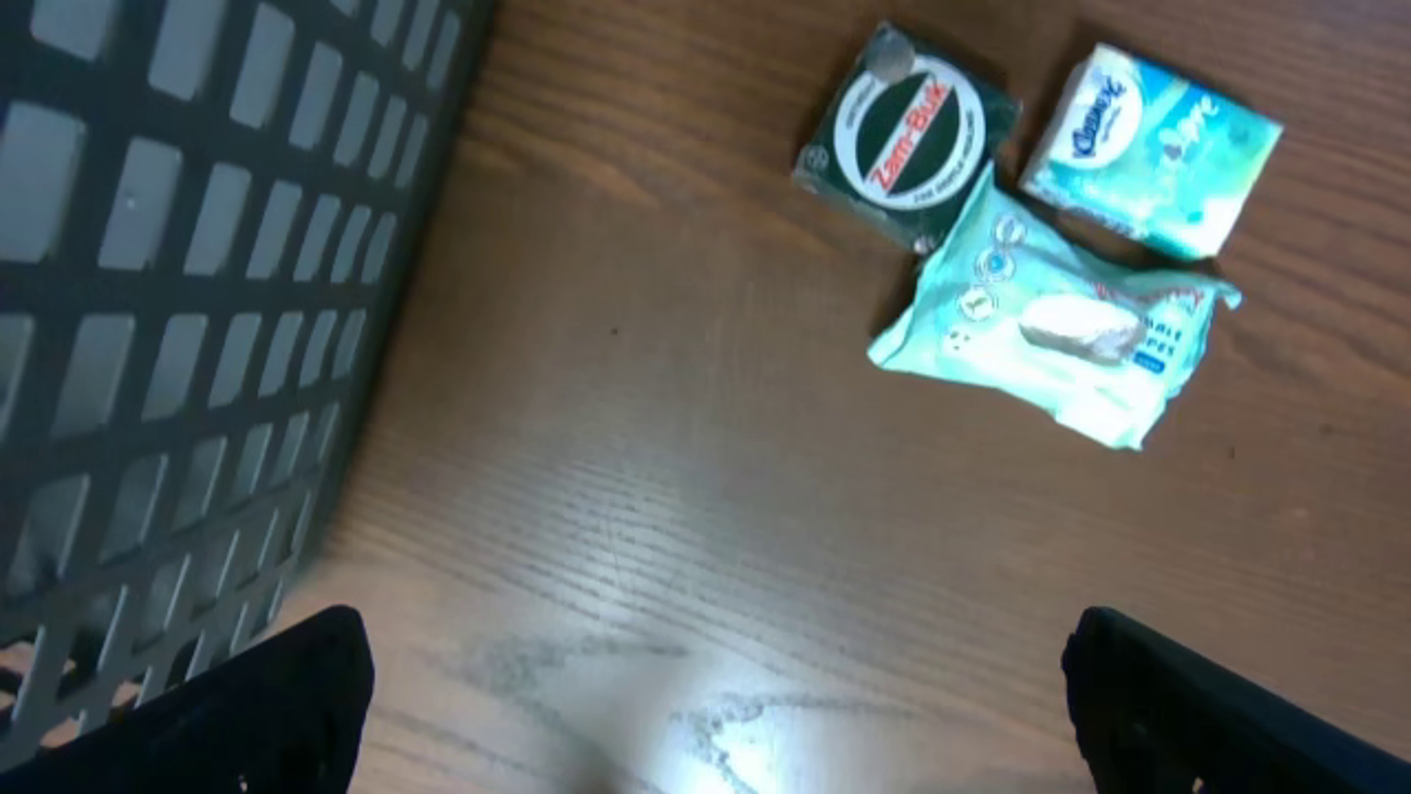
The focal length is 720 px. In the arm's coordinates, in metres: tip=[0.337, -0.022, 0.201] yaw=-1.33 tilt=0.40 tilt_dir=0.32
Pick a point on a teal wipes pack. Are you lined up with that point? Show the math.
Teal wipes pack: pixel (1057, 331)
Spot straight below the gripper: (725, 448)
Offset right in the picture ≈ 0.126 m
Offset up in the picture ≈ 0.049 m
Picture right, in the arm's axes = (cos(yaw), sin(yaw)) = (cos(-1.33), sin(-1.33)) = (0.238, -0.971)
Picture up, in the arm's axes = (-sin(yaw), cos(yaw)) = (0.971, 0.238)
Move = offset right × picture right + offset up × picture up = 0.126 × (0.238, -0.971) + 0.049 × (0.971, 0.238) = (0.078, -0.111) m
New position = tip + move = (0.337, -0.022) + (0.078, -0.111) = (0.415, -0.133) m
Distance to move = √(0.078² + (-0.111)²) = 0.136 m
Lined up (within 0.02 m)? 0.136 ≥ 0.02, so no
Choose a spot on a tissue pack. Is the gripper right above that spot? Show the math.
Tissue pack: pixel (1151, 142)
Spot straight below the gripper: (725, 448)
Offset right in the picture ≈ 0.155 m
Offset up in the picture ≈ 0.119 m
Picture right, in the arm's axes = (cos(yaw), sin(yaw)) = (cos(-1.33), sin(-1.33)) = (0.238, -0.971)
Picture up, in the arm's axes = (-sin(yaw), cos(yaw)) = (0.971, 0.238)
Move = offset right × picture right + offset up × picture up = 0.155 × (0.238, -0.971) + 0.119 × (0.971, 0.238) = (0.152, -0.122) m
New position = tip + move = (0.337, -0.022) + (0.152, -0.122) = (0.489, -0.144) m
Distance to move = √(0.152² + (-0.122)²) = 0.195 m
Lined up (within 0.02 m)? 0.195 ≥ 0.02, so no
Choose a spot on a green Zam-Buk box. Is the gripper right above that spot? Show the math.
Green Zam-Buk box: pixel (905, 137)
Spot straight below the gripper: (725, 448)
Offset right in the picture ≈ 0.067 m
Offset up in the picture ≈ 0.122 m
Picture right, in the arm's axes = (cos(yaw), sin(yaw)) = (cos(-1.33), sin(-1.33)) = (0.238, -0.971)
Picture up, in the arm's axes = (-sin(yaw), cos(yaw)) = (0.971, 0.238)
Move = offset right × picture right + offset up × picture up = 0.067 × (0.238, -0.971) + 0.122 × (0.971, 0.238) = (0.134, -0.036) m
New position = tip + move = (0.337, -0.022) + (0.134, -0.036) = (0.471, -0.058) m
Distance to move = √(0.134² + (-0.036)²) = 0.139 m
Lined up (within 0.02 m)? 0.139 ≥ 0.02, so no
